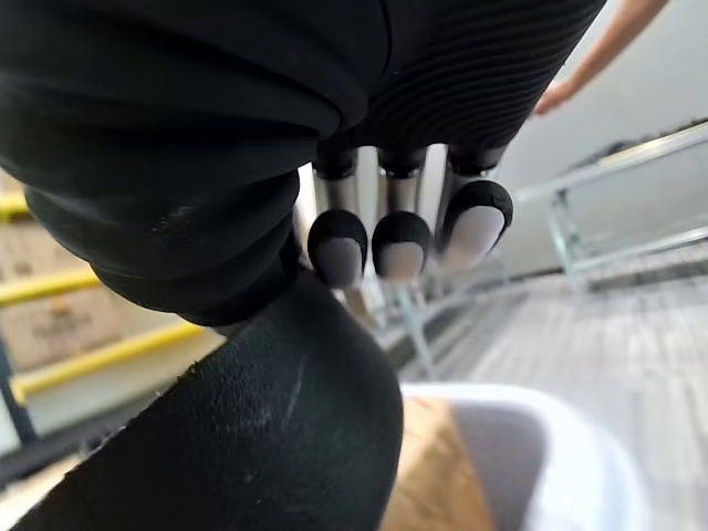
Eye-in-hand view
viewer distance to the point at (641, 349):
1103 millimeters
the point at (493, 211) range from camera:
101 millimeters
less depth (the point at (308, 476) vs the point at (96, 184)):
the point at (96, 184)
camera range to the point at (545, 401):
149 millimeters
the point at (683, 420) vs the point at (310, 506) nearer:
the point at (310, 506)
